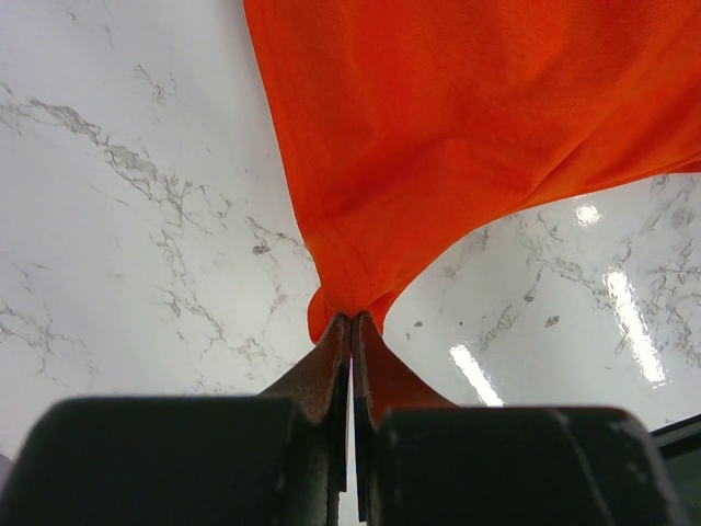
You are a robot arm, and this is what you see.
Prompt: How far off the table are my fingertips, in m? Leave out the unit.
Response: 0.105

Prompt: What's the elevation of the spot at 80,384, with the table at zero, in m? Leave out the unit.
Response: 0.000

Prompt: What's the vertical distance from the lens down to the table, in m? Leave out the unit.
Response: 0.228

